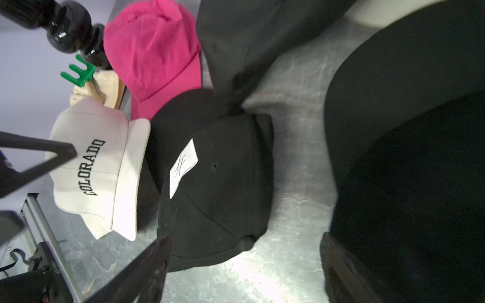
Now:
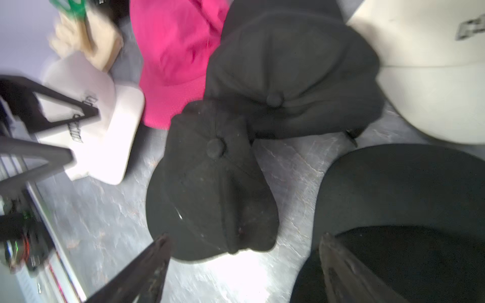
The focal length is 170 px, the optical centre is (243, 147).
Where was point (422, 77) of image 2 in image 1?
out of view
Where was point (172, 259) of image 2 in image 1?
[184, 268]
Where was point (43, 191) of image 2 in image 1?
[63, 241]
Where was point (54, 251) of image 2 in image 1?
out of view
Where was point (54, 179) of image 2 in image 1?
[71, 225]
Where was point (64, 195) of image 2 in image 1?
[80, 237]
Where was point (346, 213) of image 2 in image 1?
[364, 129]
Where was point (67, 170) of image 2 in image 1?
[79, 210]
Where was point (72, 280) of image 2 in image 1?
out of view
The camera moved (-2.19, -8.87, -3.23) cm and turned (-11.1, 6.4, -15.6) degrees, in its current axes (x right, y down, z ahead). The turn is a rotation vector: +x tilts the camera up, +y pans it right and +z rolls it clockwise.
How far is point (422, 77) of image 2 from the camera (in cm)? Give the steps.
Match in image 1: out of view, so can't triangulate
Estimated depth ≈ 19.7 cm
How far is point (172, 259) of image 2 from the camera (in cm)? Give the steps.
Match in image 1: (184, 268)
Lens distortion: small, but non-square pixels can throw off triangulation
Estimated depth ≈ 26.3 cm
